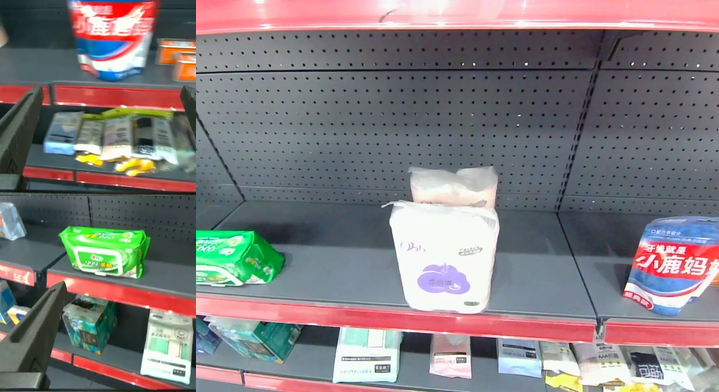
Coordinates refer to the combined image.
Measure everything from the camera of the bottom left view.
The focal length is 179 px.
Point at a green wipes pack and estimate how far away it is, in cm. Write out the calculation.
Location: (104, 250)
Edge pixels: (66, 250), (145, 254)
Size in pixels = sqrt((145 - 66)^2 + (254 - 250)^2) = 79 px
Actual size: about 18.2 cm
Distance = focal length * actual size / size in pixels = 179 * 18.2 / 79 = 41.2 cm
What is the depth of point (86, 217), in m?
0.64
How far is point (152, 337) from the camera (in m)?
0.65
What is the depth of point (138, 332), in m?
0.77
